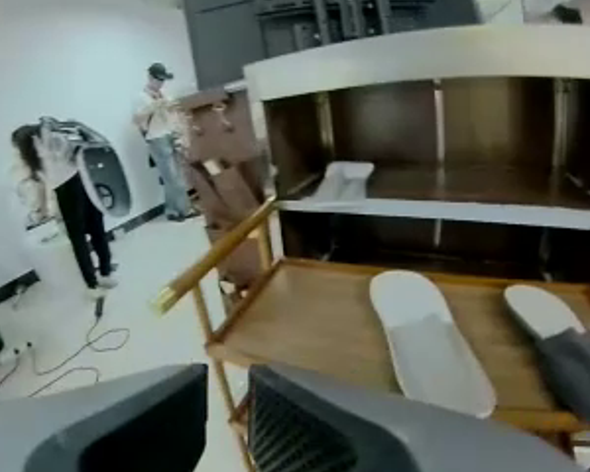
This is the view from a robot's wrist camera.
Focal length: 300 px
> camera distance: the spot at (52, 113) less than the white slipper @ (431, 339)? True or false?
False
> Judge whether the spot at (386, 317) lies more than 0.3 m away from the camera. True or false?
True
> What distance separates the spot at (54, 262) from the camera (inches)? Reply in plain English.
In this image, the depth of the spot at (54, 262) is roughly 74.3 in.
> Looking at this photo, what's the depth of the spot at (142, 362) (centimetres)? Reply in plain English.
The distance from the camera to the spot at (142, 362) is 127.2 cm.
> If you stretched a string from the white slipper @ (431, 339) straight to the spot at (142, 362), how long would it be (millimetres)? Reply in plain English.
Going straight from the white slipper @ (431, 339) to the spot at (142, 362) covers 1353 mm.
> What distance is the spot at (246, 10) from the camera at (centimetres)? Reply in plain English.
From where the picture was taken, the spot at (246, 10) is about 98.3 cm away.
